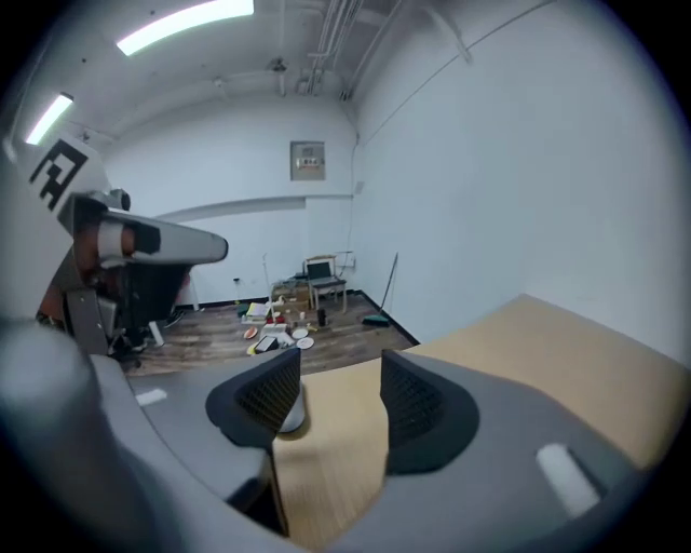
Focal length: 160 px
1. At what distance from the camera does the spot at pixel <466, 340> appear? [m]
0.33 m
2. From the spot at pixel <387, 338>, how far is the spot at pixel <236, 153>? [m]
2.69 m
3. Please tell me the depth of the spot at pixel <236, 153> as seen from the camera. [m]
1.55 m
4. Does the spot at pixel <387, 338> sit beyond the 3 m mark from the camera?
no
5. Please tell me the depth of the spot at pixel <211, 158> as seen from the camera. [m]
1.47 m
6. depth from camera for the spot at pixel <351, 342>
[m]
1.33 m
